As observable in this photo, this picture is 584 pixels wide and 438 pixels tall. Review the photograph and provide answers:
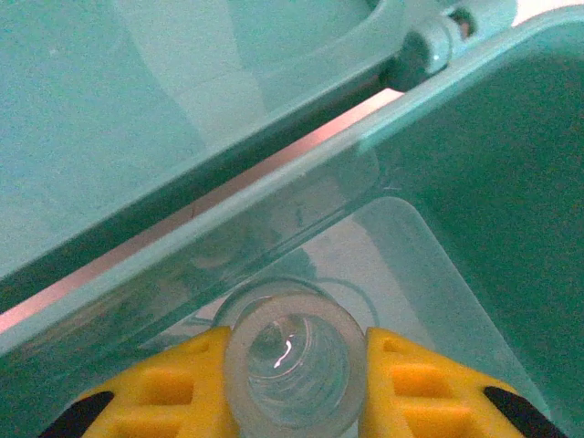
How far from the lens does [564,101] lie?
0.086 metres

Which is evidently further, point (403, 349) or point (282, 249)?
point (282, 249)

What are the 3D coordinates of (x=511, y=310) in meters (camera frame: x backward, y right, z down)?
(-0.159, 0.098, 0.041)

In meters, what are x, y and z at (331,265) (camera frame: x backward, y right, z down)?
(-0.177, 0.019, 0.023)

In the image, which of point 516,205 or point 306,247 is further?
point 306,247

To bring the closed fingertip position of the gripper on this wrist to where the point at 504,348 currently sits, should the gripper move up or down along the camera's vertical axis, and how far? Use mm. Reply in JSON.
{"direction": "down", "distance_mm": 29}

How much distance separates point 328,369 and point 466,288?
12.5 centimetres

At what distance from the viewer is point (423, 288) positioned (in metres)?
0.177

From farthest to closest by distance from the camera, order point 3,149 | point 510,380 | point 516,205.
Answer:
point 510,380, point 3,149, point 516,205

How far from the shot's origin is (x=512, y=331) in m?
0.167

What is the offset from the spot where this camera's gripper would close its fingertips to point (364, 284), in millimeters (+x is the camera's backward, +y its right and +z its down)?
(-83, 34, -3)

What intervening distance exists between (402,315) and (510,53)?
132mm

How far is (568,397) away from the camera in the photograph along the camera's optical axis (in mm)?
157

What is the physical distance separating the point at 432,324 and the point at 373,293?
3.2 centimetres

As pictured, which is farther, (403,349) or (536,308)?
(536,308)

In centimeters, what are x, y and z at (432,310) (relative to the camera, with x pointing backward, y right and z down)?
(-17.6, 6.9, 4.5)

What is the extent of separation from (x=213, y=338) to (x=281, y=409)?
0.022m

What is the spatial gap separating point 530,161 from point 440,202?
58mm

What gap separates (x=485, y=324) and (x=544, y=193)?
0.091 m

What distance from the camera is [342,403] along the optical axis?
75mm

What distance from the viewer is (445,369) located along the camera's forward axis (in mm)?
70

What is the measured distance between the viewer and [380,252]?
17.9 centimetres

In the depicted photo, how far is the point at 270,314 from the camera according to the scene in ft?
0.259

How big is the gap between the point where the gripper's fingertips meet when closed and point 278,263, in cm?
8.3

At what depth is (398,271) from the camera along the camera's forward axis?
17.8 cm

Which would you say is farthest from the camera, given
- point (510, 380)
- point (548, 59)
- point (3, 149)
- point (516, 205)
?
point (510, 380)

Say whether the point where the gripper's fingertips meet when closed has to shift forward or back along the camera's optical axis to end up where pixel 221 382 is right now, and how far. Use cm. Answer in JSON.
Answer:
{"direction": "back", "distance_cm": 2.7}
